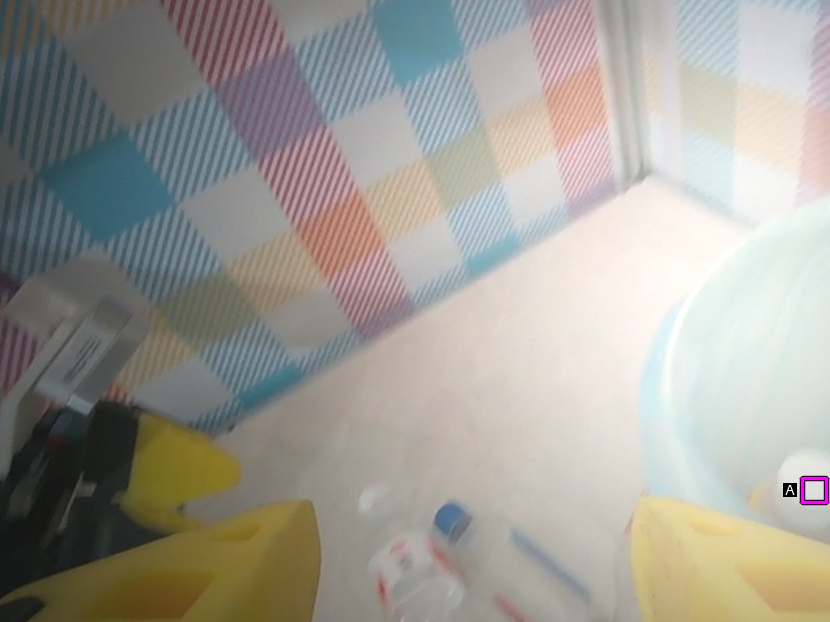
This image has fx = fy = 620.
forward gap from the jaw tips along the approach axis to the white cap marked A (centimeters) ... 15.7
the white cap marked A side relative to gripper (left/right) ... right
